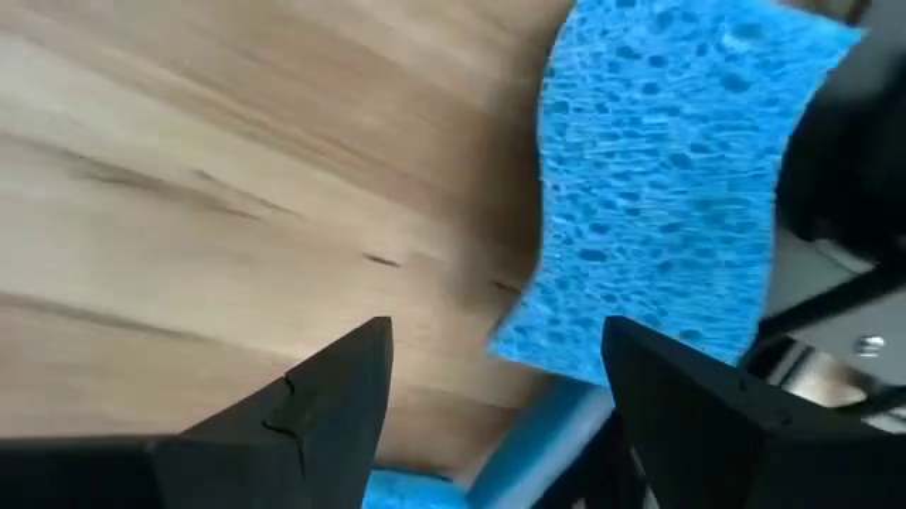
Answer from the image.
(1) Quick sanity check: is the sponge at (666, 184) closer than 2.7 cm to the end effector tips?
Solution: no
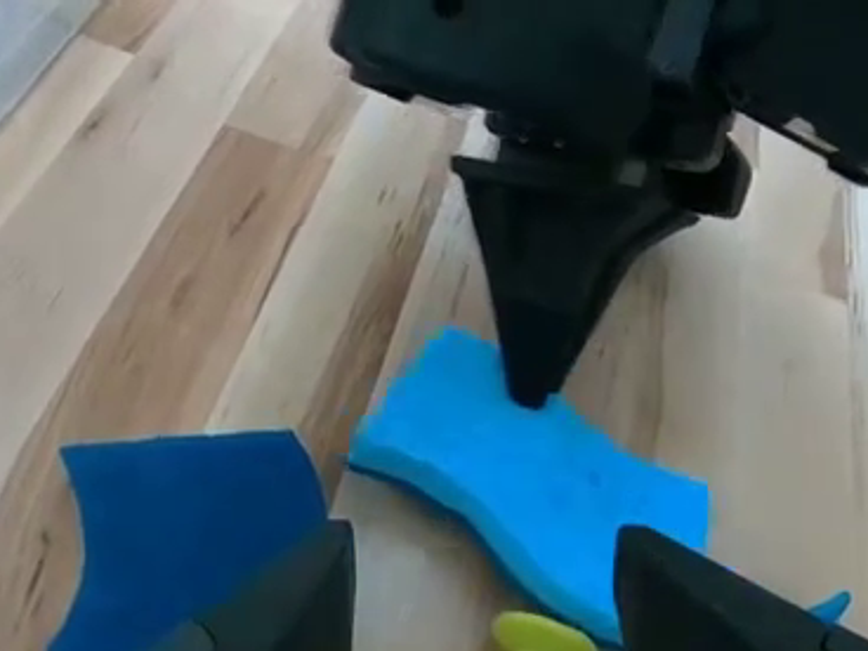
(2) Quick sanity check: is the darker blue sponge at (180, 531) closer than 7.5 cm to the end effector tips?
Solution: no
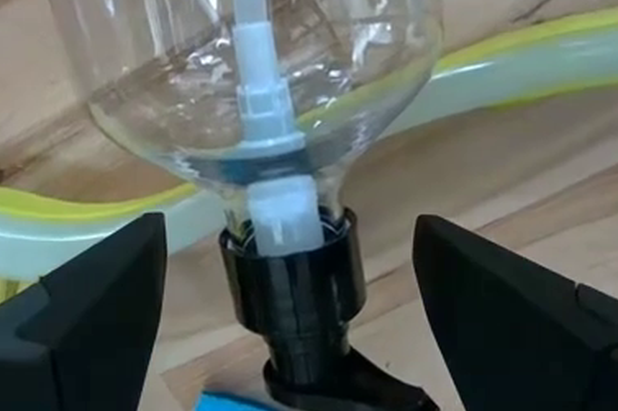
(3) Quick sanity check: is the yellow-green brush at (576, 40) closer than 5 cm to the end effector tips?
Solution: no
